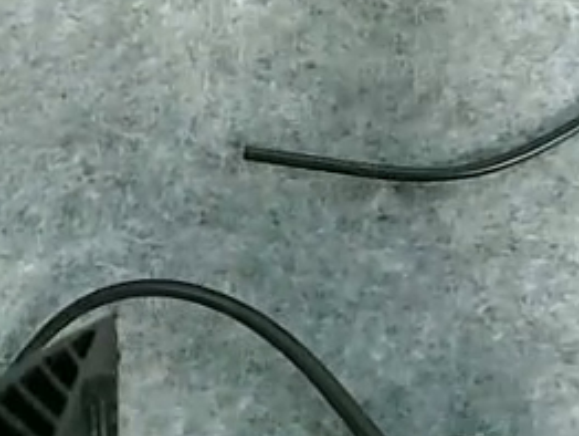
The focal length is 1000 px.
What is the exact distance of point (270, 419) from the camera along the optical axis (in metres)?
0.232

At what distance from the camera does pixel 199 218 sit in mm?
240

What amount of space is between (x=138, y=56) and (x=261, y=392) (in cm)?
8.7

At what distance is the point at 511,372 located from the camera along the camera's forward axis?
23.8 centimetres

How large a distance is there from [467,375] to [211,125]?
0.275 ft

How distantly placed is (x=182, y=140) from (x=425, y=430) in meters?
0.088

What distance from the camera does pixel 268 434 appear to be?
0.761ft

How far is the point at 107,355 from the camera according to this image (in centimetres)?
11.8

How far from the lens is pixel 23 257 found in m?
0.236

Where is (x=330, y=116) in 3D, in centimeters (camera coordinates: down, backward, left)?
(-2.5, -24.6, -1.0)

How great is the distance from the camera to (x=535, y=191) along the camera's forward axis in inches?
9.71

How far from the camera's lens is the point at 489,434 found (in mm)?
235

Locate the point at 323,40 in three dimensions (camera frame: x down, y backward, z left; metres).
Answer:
(-0.043, -0.248, -0.008)

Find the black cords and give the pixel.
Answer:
[228,308]

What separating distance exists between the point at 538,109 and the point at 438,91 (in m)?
0.024
